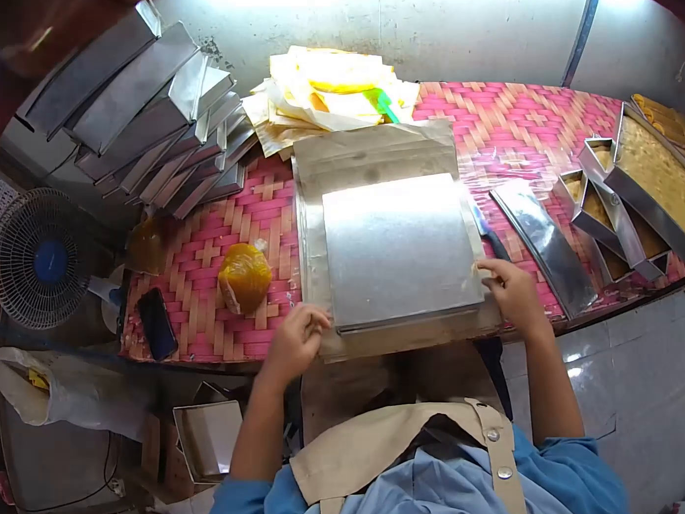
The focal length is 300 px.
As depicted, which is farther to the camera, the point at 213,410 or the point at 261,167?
the point at 213,410

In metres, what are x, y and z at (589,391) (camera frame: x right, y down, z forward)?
(1.049, 0.559, 0.869)

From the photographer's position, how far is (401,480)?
0.689 feet

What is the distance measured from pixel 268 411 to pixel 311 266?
252 millimetres

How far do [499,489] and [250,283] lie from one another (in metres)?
0.441

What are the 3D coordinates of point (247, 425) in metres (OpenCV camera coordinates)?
(-0.134, 0.231, 0.358)

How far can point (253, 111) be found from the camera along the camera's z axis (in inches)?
22.35

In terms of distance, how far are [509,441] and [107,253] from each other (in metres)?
1.535

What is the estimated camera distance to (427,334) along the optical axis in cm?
44.7

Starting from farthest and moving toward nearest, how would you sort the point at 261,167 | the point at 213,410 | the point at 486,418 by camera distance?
1. the point at 213,410
2. the point at 261,167
3. the point at 486,418

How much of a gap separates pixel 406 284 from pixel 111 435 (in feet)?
5.044

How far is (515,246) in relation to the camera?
0.472 metres

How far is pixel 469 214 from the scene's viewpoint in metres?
0.508

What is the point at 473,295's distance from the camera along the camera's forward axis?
0.405 metres

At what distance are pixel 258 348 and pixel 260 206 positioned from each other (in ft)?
0.921

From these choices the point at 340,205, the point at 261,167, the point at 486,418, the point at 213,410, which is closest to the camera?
the point at 486,418

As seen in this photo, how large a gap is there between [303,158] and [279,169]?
3.87 inches

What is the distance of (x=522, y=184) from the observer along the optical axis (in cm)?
51.6

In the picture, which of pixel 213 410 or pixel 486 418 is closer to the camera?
pixel 486 418

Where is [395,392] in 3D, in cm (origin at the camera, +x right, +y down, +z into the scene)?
(10.0, 25.4, 52.3)

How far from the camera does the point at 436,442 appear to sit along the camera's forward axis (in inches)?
9.78

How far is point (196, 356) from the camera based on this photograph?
50.2 cm
